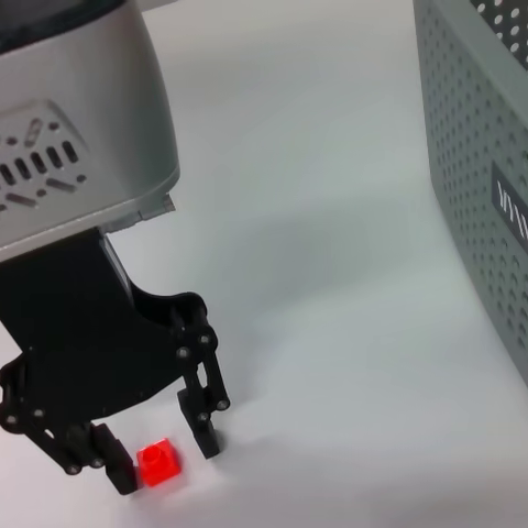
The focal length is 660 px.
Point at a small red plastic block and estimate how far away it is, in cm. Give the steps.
Position in the image: (157, 461)
Edge pixels: (149, 445), (165, 479)
Apparent size = √((165 - 149)² + (479 - 445)²) = 38 px
True size ≈ 1.7 cm
Depth = focal length · true size / apparent size = 660 · 1.7 / 38 = 29.5 cm
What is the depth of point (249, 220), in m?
0.413
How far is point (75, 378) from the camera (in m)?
0.226
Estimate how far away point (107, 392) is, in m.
0.234
